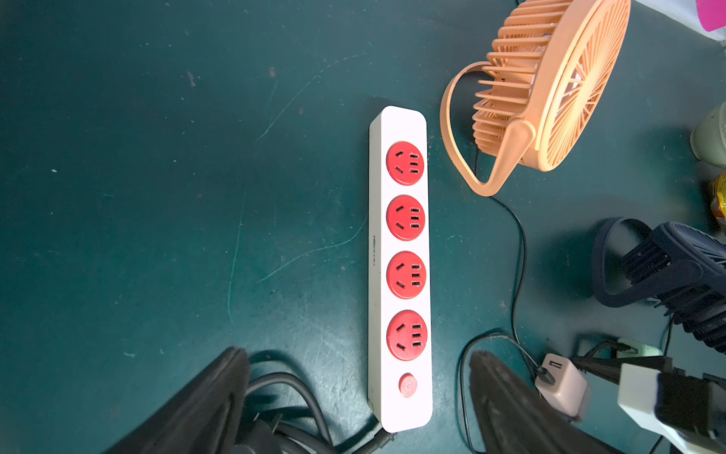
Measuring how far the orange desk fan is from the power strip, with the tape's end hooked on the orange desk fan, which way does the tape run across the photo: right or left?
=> left
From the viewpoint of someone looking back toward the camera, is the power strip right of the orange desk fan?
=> yes
